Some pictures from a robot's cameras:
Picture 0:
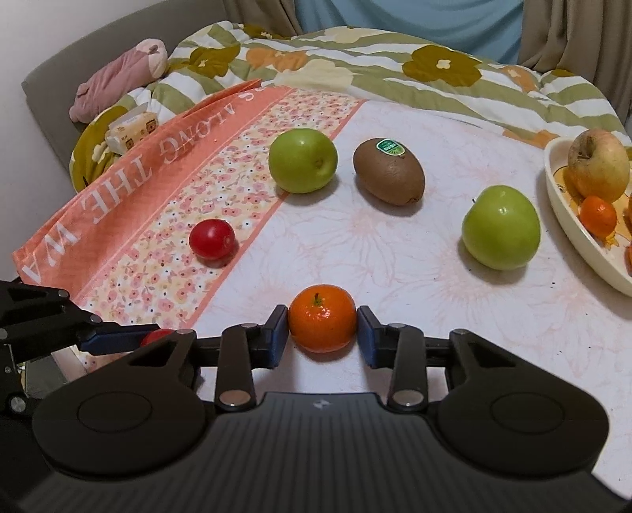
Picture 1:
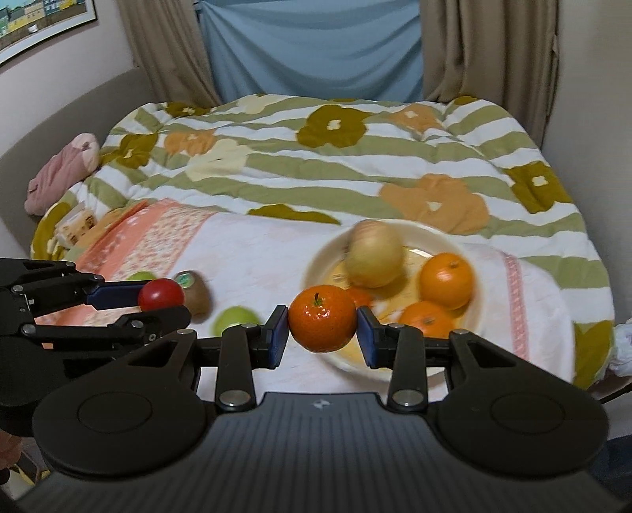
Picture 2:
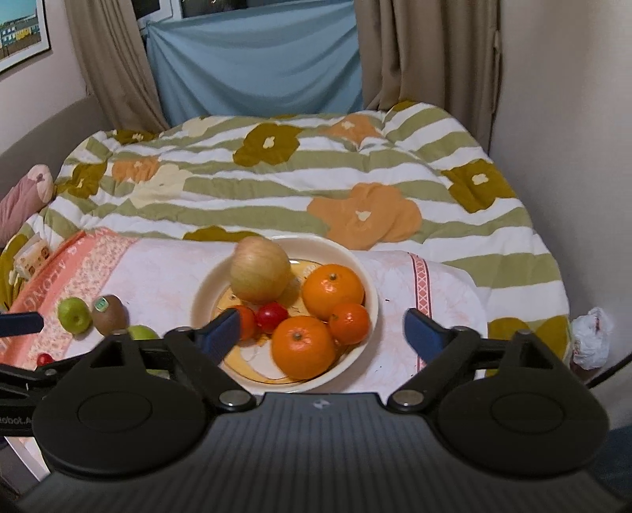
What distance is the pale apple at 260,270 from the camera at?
About 0.285 m.
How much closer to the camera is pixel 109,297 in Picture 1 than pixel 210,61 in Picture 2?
1.117 m.
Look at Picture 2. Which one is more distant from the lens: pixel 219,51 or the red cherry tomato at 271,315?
Pixel 219,51.
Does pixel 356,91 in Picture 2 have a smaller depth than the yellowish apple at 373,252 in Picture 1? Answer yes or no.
No.
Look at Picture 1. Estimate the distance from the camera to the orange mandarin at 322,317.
About 0.132 m.
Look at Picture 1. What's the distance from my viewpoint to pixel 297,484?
About 0.032 m.
